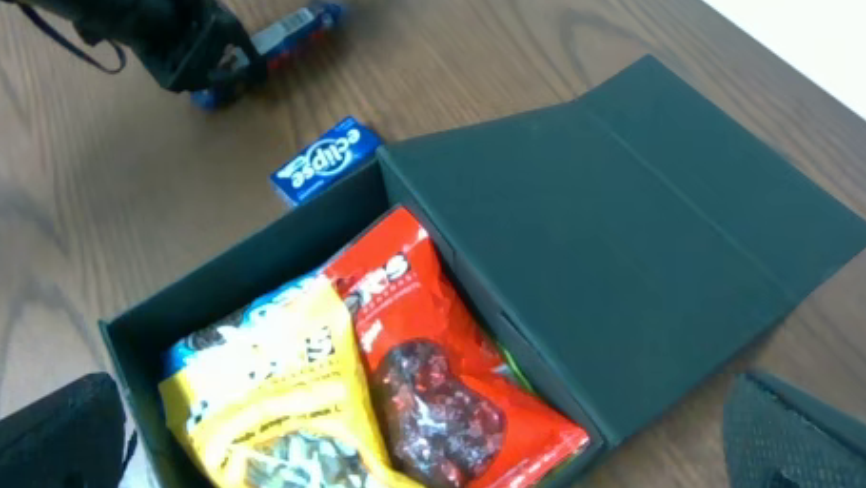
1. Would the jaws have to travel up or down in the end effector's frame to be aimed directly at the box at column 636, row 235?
Move the gripper down.
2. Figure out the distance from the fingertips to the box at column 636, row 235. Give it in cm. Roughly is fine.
That's about 32 cm.
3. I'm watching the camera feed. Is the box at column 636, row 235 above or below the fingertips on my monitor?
The box at column 636, row 235 appears above the fingertips in the shot.
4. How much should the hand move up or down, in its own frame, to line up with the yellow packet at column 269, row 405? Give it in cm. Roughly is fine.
The gripper should go 15 cm down.
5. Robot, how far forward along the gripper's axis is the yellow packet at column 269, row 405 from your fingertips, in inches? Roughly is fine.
6 in from the fingertips.
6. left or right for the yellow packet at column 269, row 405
From what I can see, left.
